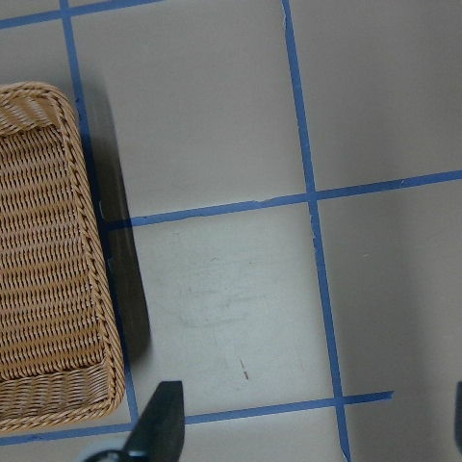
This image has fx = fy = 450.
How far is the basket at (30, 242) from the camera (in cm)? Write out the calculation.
Actual size ≈ 33.9 cm
Edge pixels: (48, 85), (48, 426)
Size in the image = 426 − 85 = 341 px
Distance = focal length × actual size ÷ size in the image = 450 × 33.9 ÷ 341 = 44.7 cm
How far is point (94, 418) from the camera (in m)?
0.455
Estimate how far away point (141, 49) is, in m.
0.487
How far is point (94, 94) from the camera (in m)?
0.493
